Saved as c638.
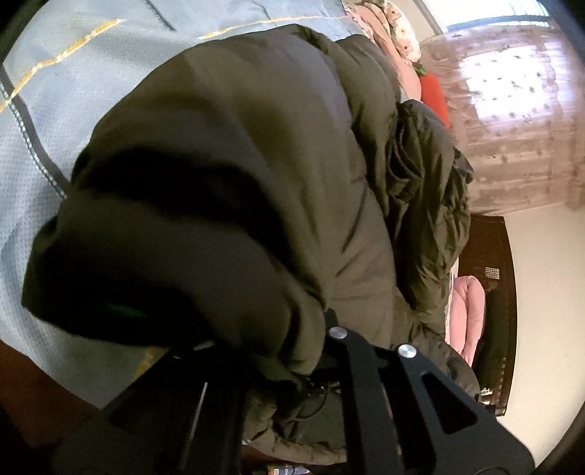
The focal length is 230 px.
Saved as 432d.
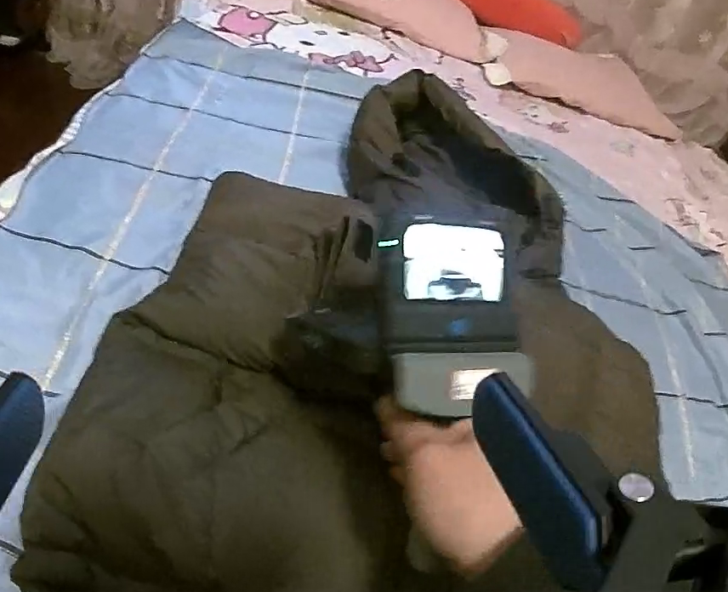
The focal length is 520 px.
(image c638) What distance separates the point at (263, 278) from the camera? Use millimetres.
64 mm.
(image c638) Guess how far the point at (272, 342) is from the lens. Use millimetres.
63 mm.
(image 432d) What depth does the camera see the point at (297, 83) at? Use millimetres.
861 mm.
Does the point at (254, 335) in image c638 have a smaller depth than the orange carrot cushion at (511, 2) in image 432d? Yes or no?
Yes.
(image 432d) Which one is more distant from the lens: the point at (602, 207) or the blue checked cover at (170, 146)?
The point at (602, 207).
